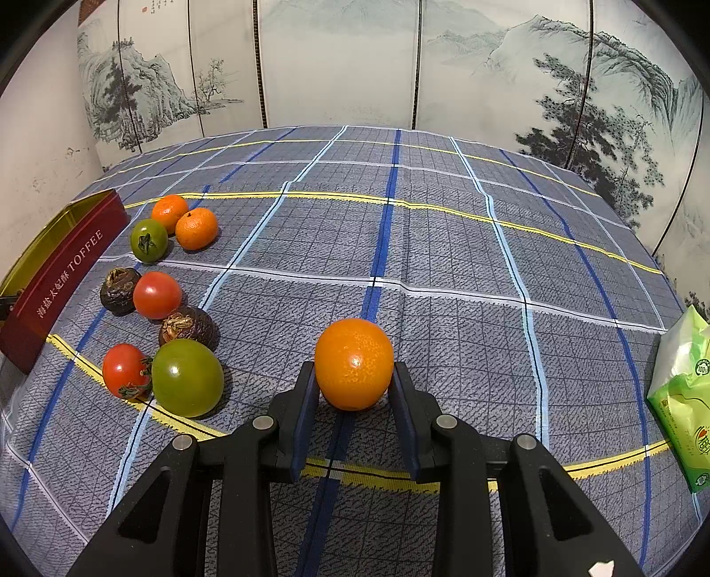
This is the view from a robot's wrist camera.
For the smooth orange @ (171, 207), the stationary target, which direction must the small orange @ (353, 351) be moved horizontally in the image?
A. left
B. right

A. left

To reach the small orange @ (353, 351), does the dark brown wrinkled fruit @ (122, 283) need to go left or right, judging by the image?
A. left
B. right

B. right

For the dark brown wrinkled fruit @ (122, 283) to reach the green fruit @ (186, 371), which vertical direction in the image does it need to move?
A. up
B. down

B. down

The small orange @ (353, 351) is the goal; which way does the smooth orange @ (171, 207) move relative to the camera: farther or closer?
A. farther
B. closer

B. closer

Is the 7.5 cm finger gap too small to fit the small orange @ (353, 351)?
A. Yes
B. No

B. No

what's the camera-frame offset from the green fruit @ (186, 371) to the small orange @ (353, 351) (left/right, up/down, forward/back)?
A. left by 7.0 cm, up by 1.1 cm and forward by 0.4 cm
B. right by 7.0 cm, up by 1.1 cm and forward by 0.4 cm

B. right by 7.0 cm, up by 1.1 cm and forward by 0.4 cm

